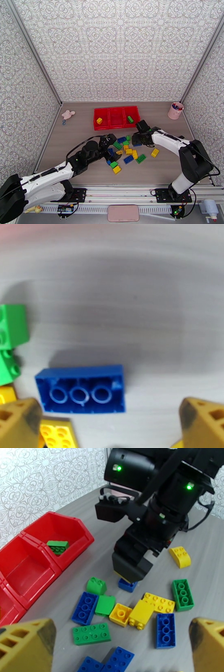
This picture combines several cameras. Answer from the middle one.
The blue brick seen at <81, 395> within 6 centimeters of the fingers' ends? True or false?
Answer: true
